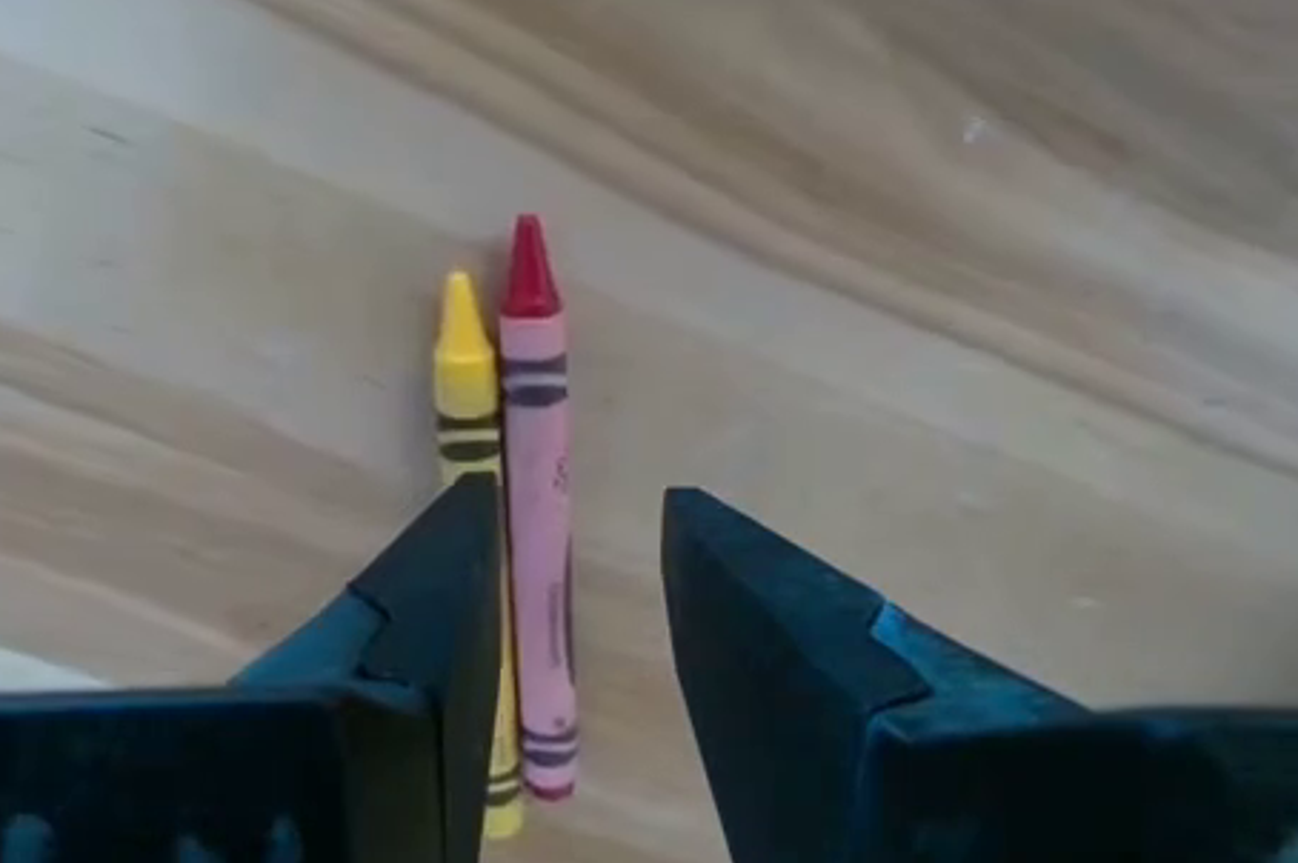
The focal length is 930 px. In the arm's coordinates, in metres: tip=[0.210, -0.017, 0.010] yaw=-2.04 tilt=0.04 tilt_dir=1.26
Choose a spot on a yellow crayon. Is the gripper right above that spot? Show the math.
Yellow crayon: pixel (467, 404)
Where the gripper would land: (596, 436)
Gap right in the picture ≈ -0.017 m
Gap up in the picture ≈ 0.008 m
Picture right, in the arm's axes = (cos(yaw), sin(yaw)) = (cos(-2.04), sin(-2.04)) = (-0.452, -0.892)
Picture up, in the arm's axes = (-sin(yaw), cos(yaw)) = (0.892, -0.452)
Move = gap right × picture right + gap up × picture up = -0.017 × (-0.452, -0.892) + 0.008 × (0.892, -0.452) = (0.015, 0.012) m
New position = tip + move = (0.210, -0.017) + (0.015, 0.012) = (0.225, -0.005) m
Distance to move = √(0.015² + 0.012²) = 0.019 m
Lined up (within 0.02 m)? 0.019 < 0.02, so yes
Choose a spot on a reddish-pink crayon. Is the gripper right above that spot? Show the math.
Reddish-pink crayon: pixel (533, 418)
Where the gripper would land: (596, 436)
Gap right in the picture ≈ -0.009 m
Gap up in the picture ≈ 0.006 m
Picture right, in the arm's axes = (cos(yaw), sin(yaw)) = (cos(-2.04), sin(-2.04)) = (-0.452, -0.892)
Picture up, in the arm's axes = (-sin(yaw), cos(yaw)) = (0.892, -0.452)
Move = gap right × picture right + gap up × picture up = -0.009 × (-0.452, -0.892) + 0.006 × (0.892, -0.452) = (0.009, 0.005) m
New position = tip + move = (0.210, -0.017) + (0.009, 0.005) = (0.219, -0.012) m
Distance to move = √(0.009² + 0.005²) = 0.010 m
Lined up (within 0.02 m)? 0.010 < 0.02, so yes
